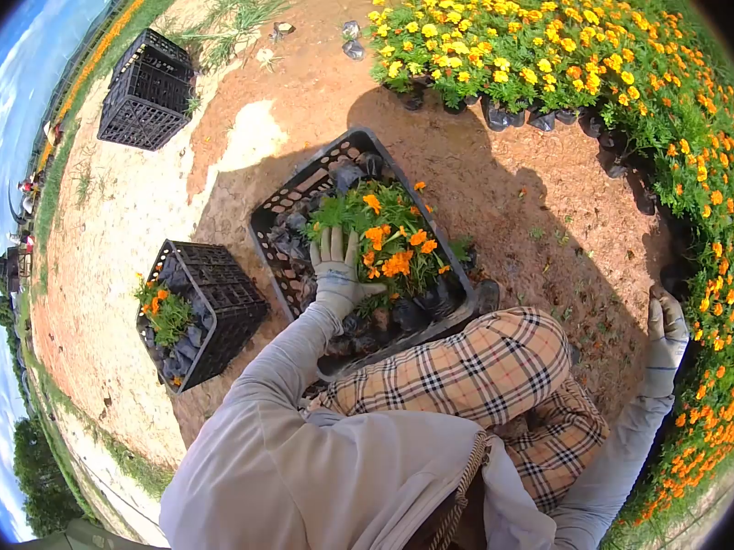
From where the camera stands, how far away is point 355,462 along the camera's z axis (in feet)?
0.587

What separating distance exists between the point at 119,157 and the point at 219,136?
137.8cm

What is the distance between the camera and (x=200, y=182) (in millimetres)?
1096

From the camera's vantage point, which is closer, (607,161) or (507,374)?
(507,374)

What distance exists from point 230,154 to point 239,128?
122 millimetres

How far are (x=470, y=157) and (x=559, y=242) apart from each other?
35.0 centimetres

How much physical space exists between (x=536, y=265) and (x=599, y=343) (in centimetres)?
33.4

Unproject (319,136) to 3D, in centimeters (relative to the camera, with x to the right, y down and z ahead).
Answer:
(-16.2, -48.2, 89.0)

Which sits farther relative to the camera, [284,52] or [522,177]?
[284,52]

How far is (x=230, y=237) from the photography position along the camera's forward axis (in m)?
1.022

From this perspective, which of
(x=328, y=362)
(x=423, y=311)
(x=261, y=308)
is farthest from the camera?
(x=261, y=308)

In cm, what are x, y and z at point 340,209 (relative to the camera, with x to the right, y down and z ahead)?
(-5.0, -12.3, 52.5)

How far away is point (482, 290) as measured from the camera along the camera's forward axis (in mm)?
697

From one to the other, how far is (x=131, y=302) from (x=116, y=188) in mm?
934

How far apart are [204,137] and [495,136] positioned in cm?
125.2

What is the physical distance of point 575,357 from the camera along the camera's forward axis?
61.2cm

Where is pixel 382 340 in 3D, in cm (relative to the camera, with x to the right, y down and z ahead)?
(3.7, 15.6, 66.3)

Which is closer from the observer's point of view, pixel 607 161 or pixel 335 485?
pixel 335 485

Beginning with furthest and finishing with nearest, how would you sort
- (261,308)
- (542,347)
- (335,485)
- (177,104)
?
(177,104) > (261,308) > (542,347) > (335,485)

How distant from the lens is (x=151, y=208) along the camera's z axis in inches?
49.30

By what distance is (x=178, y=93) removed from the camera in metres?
1.049

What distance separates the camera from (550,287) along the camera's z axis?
2.163 feet

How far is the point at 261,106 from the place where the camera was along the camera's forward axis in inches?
38.40
